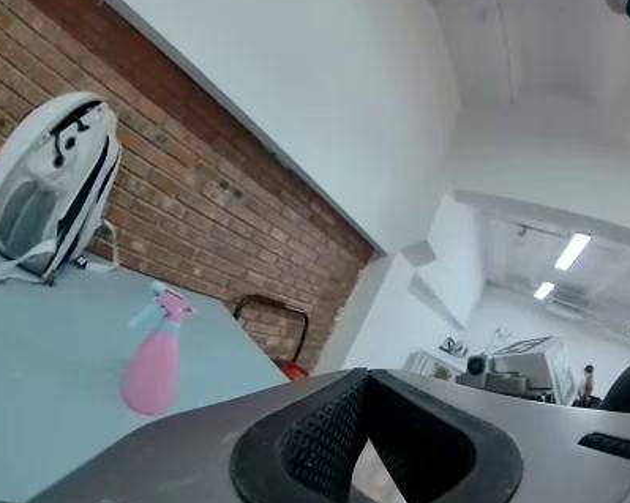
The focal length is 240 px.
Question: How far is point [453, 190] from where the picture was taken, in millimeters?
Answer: 1604

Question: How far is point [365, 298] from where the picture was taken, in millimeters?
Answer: 1619

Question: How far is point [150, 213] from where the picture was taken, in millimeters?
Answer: 790

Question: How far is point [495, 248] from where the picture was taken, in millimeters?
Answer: 3727

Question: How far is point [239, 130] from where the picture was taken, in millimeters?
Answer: 899

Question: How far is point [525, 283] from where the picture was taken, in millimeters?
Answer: 4274

